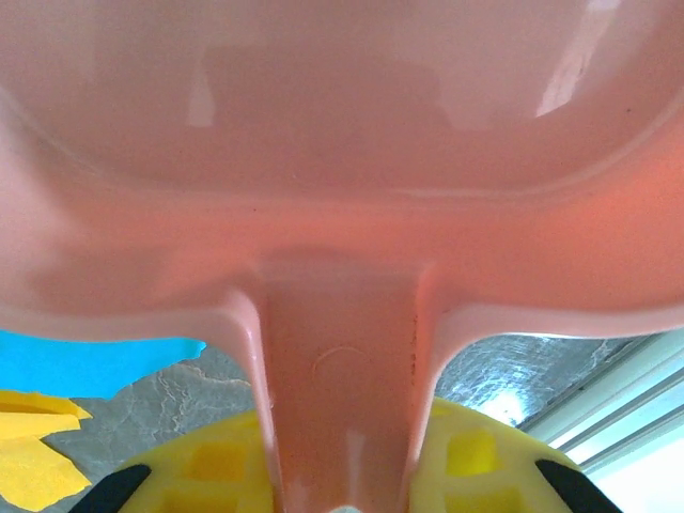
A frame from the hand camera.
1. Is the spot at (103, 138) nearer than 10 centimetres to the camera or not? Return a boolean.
true
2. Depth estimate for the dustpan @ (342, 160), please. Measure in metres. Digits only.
0.08
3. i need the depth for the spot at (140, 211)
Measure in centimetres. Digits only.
7
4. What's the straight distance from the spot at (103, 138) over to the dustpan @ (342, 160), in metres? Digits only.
0.04
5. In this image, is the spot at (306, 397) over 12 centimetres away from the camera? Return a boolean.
false
